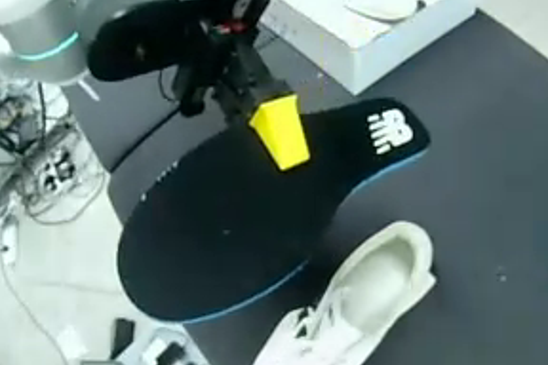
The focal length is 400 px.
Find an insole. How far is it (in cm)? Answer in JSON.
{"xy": [229, 223], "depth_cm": 20.2}
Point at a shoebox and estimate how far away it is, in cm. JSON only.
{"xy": [381, 40], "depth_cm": 49.1}
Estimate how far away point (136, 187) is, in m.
0.57
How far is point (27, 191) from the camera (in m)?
1.50
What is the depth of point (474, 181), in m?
0.52
